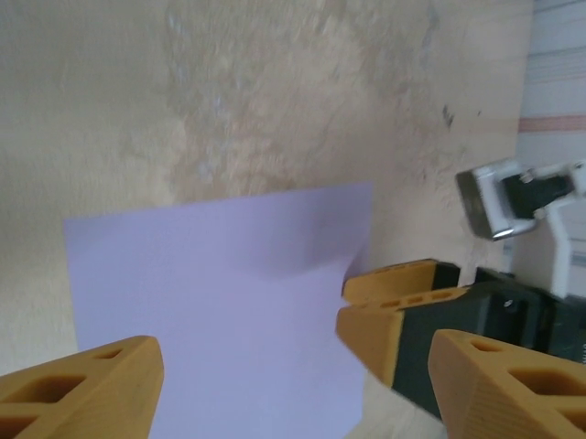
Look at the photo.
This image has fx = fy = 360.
**Question:** Tell me the distance from the camera to point column 270, row 295. Answer in cm.
**Answer:** 20

**Question:** How far off is point column 134, row 174 from whoever took this picture? Answer in cm.
**Answer:** 13

**Question:** Which one is closer up, point column 414, row 244 or point column 499, row 133?
**Answer:** point column 414, row 244

**Question:** Judging by depth only, is point column 495, row 155 nearer to the viewer than point column 251, row 160?
**Answer:** no

